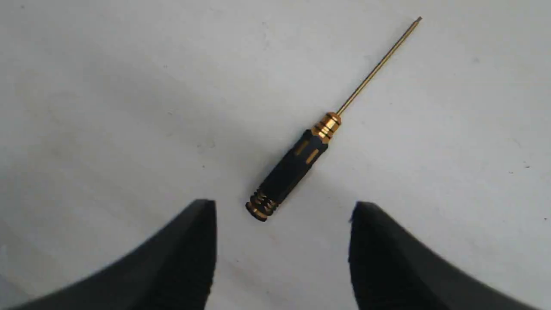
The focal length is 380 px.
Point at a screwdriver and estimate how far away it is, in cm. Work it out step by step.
Position in the image: (292, 168)
Opposite edges: (252, 215), (418, 17)
Size in pixels = sqrt((418 - 252)^2 + (215 - 17)^2) = 258 px
Actual size ≈ 16.8 cm
Depth = focal length * actual size / size in pixels = 380 * 16.8 / 258 = 24.7 cm
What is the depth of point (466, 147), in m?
0.255
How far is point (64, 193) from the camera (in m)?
0.273
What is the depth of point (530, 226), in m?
0.256
